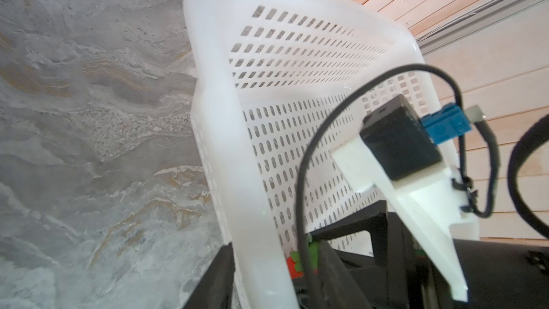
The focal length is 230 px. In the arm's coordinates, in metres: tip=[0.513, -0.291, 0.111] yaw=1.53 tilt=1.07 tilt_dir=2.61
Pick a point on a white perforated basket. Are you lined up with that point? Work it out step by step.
White perforated basket: pixel (289, 46)
Going straight down, the gripper lands at: (274, 251)
Error right in the image ≈ 0.037 m
Error up in the image ≈ 0.142 m
Image right, in the arm's axes = (cos(yaw), sin(yaw)) = (cos(1.53), sin(1.53)) = (0.041, 0.999)
Image up, in the arm's axes = (-sin(yaw), cos(yaw)) = (-0.999, 0.041)
Move = error right × image right + error up × image up = 0.037 × (0.041, 0.999) + 0.142 × (-0.999, 0.041) = (-0.140, 0.043) m
Goal = tip + move = (0.513, -0.291) + (-0.140, 0.043) = (0.373, -0.248) m
Length of the move = √((-0.140)² + 0.043²) = 0.146 m
Lined up (within 0.02 m)? 0.146 ≥ 0.02, so no
